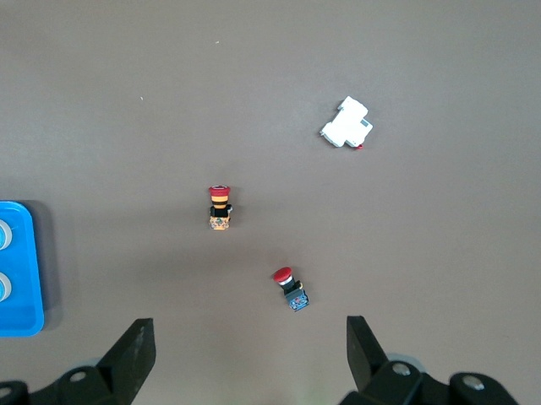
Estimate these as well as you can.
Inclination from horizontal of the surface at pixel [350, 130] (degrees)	0
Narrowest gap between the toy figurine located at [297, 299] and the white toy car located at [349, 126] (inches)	9.4
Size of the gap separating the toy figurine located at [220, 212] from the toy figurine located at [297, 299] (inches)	4.9
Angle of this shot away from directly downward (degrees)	9
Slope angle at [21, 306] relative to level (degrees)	1
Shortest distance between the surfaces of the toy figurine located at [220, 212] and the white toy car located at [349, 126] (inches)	7.3
